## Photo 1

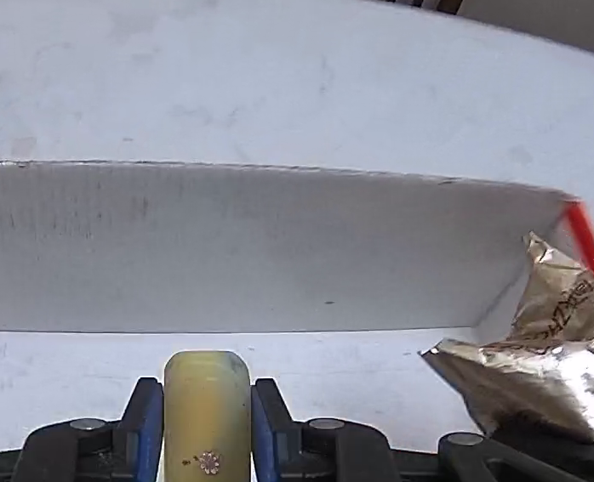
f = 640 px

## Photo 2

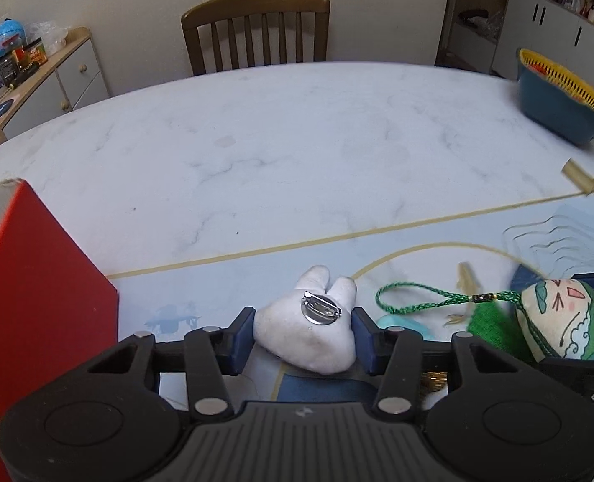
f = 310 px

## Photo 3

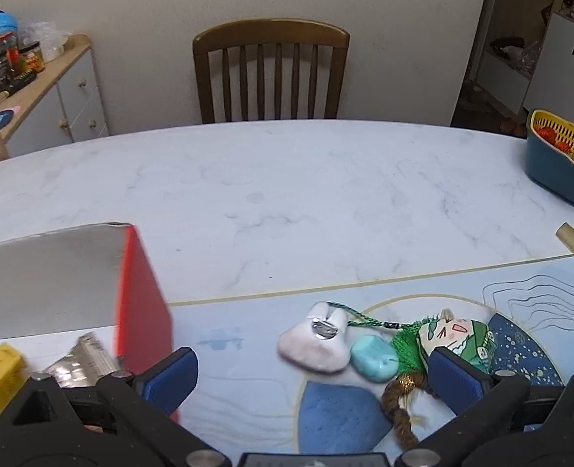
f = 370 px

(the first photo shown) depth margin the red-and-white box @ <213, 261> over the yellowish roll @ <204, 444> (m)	0.12
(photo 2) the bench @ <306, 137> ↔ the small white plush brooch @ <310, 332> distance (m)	0.20
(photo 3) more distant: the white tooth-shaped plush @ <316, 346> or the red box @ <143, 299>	white tooth-shaped plush
